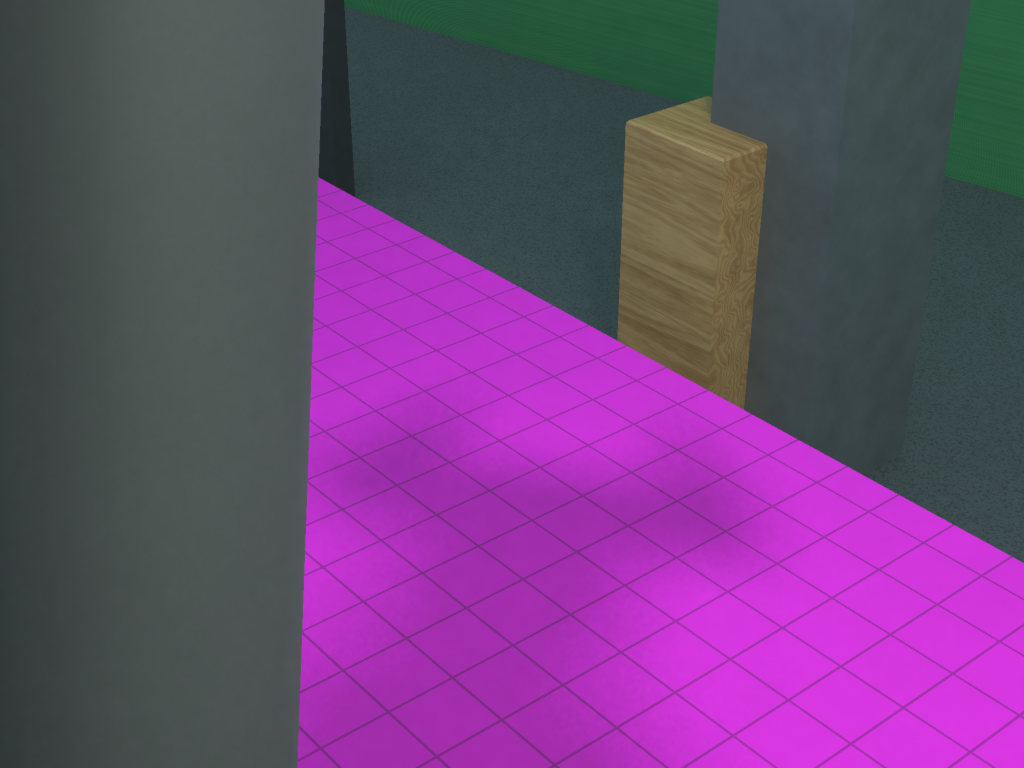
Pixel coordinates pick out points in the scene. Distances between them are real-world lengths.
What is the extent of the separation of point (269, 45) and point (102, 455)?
0.206 feet

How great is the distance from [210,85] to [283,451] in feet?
0.20

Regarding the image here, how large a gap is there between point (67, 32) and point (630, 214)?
2.17m

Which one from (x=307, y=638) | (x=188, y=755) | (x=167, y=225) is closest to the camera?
(x=167, y=225)

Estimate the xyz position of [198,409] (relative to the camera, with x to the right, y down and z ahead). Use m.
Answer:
(-0.045, 0.004, 0.221)

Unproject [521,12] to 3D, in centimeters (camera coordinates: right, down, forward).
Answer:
(2.6, -103.6, 426.4)

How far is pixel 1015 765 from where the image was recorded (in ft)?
2.08

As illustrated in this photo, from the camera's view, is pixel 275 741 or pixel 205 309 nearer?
pixel 205 309

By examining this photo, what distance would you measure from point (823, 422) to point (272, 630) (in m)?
2.16

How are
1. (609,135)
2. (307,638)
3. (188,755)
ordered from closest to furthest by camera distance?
(188,755)
(307,638)
(609,135)

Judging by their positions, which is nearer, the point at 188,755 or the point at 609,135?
the point at 188,755

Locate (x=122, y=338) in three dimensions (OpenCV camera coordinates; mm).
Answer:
(-54, -6, 213)

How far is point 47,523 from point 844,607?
557mm

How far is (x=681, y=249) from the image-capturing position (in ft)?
7.47

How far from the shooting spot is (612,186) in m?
3.52

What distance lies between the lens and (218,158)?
0.21 metres

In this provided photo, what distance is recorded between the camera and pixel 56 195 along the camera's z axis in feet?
0.68

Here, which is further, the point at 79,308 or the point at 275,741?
the point at 275,741

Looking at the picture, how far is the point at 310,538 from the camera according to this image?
2.535 feet

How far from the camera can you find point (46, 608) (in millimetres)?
227

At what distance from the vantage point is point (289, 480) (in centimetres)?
24.2

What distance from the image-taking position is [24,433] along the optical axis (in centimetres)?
21.8

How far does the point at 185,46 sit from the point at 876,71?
1988 millimetres
